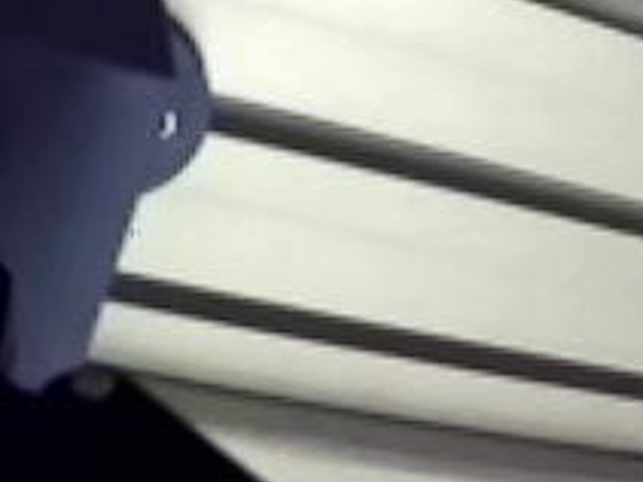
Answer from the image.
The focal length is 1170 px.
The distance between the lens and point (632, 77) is 10.8 inches.
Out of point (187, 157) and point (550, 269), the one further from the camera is point (550, 269).
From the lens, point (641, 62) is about 10.7 inches away.
